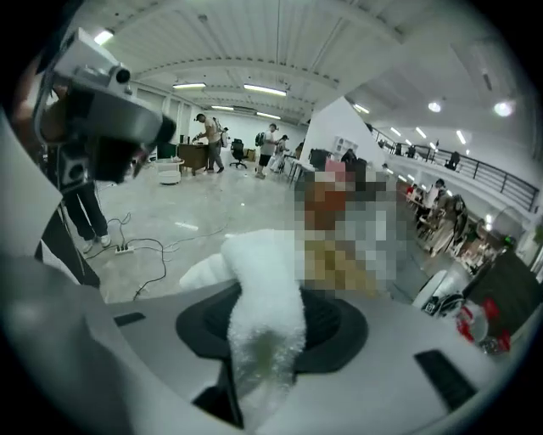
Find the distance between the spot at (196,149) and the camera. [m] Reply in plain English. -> Estimated at 2.80 m.
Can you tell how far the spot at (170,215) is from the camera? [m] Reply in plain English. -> The camera is 1.50 m from the spot at (170,215).
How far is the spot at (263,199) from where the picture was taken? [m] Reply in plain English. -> Depth: 2.59 m.
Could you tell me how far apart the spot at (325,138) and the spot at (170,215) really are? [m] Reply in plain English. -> The distance is about 4.95 m.
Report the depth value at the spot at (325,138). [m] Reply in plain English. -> Approximately 3.95 m.
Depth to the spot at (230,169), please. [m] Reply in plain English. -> Roughly 4.28 m.
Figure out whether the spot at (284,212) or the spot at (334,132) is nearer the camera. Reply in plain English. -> Closer: the spot at (284,212)
